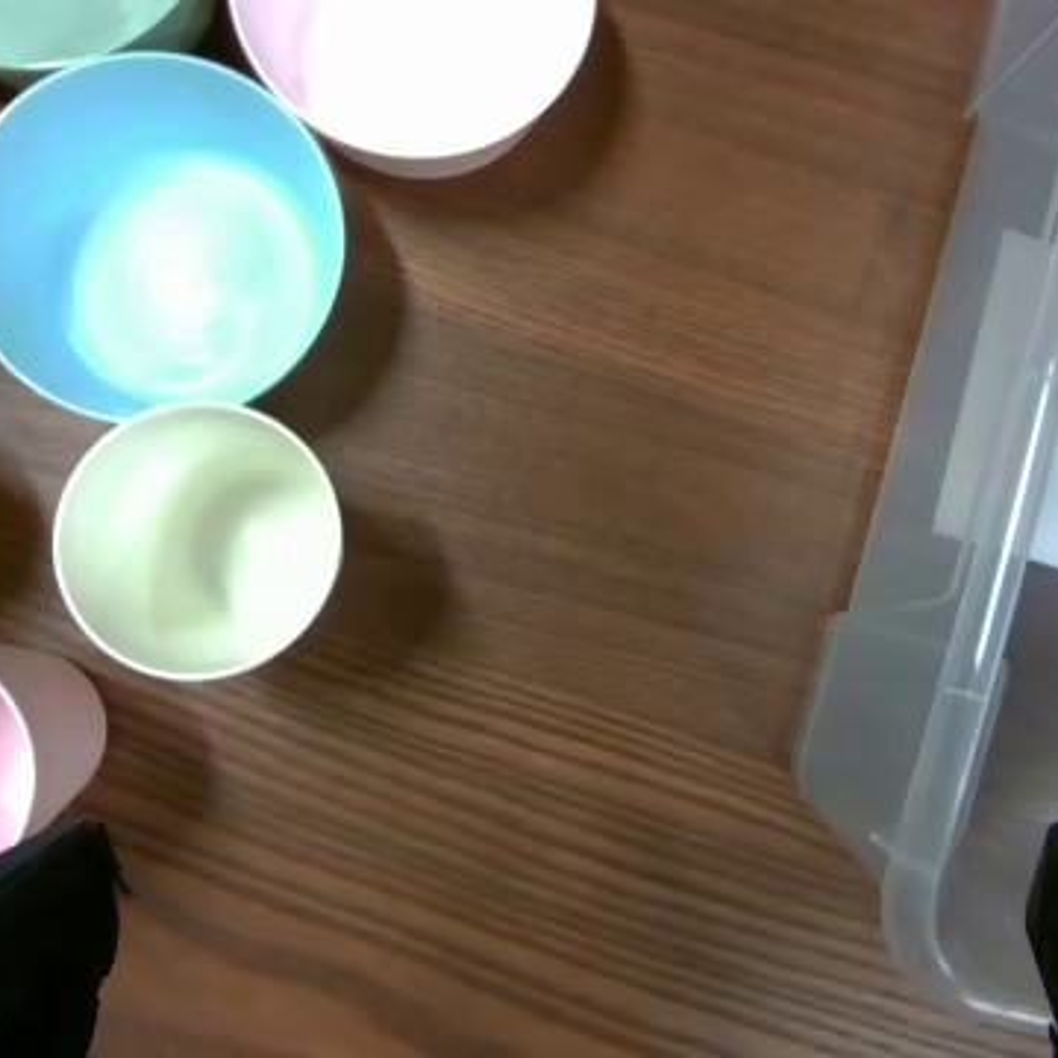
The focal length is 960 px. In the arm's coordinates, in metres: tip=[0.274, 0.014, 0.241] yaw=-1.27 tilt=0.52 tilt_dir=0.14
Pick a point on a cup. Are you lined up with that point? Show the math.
Cup: at (198, 512)
Where the gripper would land: (513, 666)
Gap right in the image ≈ -0.110 m
Gap up in the image ≈ 0.054 m
Image right, in the arm's axes = (cos(yaw), sin(yaw)) = (cos(-1.27), sin(-1.27)) = (0.296, -0.955)
Image up, in the arm's axes = (-sin(yaw), cos(yaw)) = (0.955, 0.296)
Move = gap right * image right + gap up * image up = -0.110 * (0.296, -0.955) + 0.054 * (0.955, 0.296) = (0.019, 0.121) m
Goal = tip + move = (0.274, 0.014) + (0.019, 0.121) = (0.293, 0.135) m
Distance to move = sqrt(0.019^2 + 0.121^2) = 0.122 m
Lined up (within 0.02 m)? 0.122 >= 0.02, so no
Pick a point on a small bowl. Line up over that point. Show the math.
Small bowl: at (151, 210)
Where the gripper would land: (513, 666)
Gap right in the image ≈ -0.132 m
Gap up in the image ≈ 0.163 m
Image right, in the arm's axes = (cos(yaw), sin(yaw)) = (cos(-1.27), sin(-1.27)) = (0.296, -0.955)
Image up, in the arm's axes = (-sin(yaw), cos(yaw)) = (0.955, 0.296)
Move = gap right * image right + gap up * image up = -0.132 * (0.296, -0.955) + 0.163 * (0.955, 0.296) = (0.117, 0.174) m
Goal = tip + move = (0.274, 0.014) + (0.117, 0.174) = (0.391, 0.188) m
Distance to move = sqrt(0.117^2 + 0.174^2) = 0.210 m
Lined up to begin with (within 0.02 m)? 0.210 >= 0.02, so no
